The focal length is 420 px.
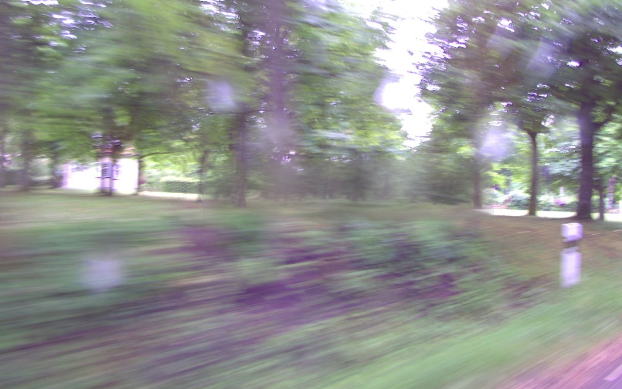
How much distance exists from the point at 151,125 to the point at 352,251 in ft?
80.5

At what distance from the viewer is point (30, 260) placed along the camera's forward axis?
4067mm

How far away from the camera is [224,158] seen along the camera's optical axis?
4.86m

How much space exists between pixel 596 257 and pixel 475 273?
337 centimetres

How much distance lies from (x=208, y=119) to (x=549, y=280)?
64.4 ft

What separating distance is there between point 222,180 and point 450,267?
4.32m

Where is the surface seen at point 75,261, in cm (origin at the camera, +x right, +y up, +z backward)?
(-236, -65, -424)

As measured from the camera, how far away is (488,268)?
697 cm

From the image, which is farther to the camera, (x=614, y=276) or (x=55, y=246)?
(x=614, y=276)

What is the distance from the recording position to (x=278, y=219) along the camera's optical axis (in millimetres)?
6334

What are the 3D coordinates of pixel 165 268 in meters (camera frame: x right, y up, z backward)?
(-1.57, -0.76, -4.52)

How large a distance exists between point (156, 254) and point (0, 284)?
4.66 ft

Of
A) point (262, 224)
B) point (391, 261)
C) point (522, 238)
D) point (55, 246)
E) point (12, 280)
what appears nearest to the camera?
point (12, 280)

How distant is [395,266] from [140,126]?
19.6 meters

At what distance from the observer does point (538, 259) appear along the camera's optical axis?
7853 mm

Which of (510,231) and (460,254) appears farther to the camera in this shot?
(510,231)

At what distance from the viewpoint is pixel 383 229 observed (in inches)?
257

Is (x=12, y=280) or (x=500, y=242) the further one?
(x=500, y=242)

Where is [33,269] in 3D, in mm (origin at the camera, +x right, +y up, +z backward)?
(-2610, -683, -3983)

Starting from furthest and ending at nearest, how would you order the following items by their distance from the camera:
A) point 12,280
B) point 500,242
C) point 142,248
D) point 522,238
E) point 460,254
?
point 522,238, point 500,242, point 460,254, point 142,248, point 12,280

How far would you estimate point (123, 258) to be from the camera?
472 centimetres

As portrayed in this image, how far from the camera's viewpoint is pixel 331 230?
6902 mm

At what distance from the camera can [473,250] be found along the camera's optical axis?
7.45 m
